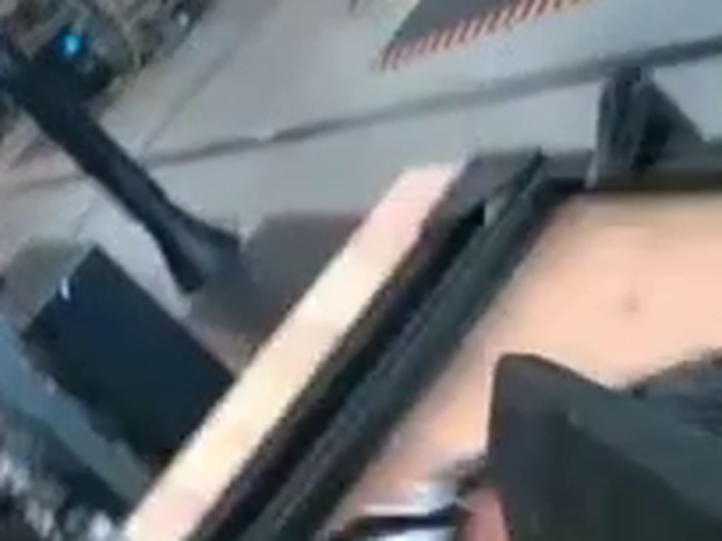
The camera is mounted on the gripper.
[INFO] depth of the point at (550, 1): 3.17 m.
[INFO] sensor-to-point at (366, 411) distance: 0.62 m.
[INFO] deeper object, the point at (8, 387) vs the point at (256, 270): The point at (256, 270).
[INFO] nearer the camera, the point at (196, 252) or the point at (37, 532): The point at (37, 532).
[INFO] camera-to-point at (302, 266) distance: 3.05 m.
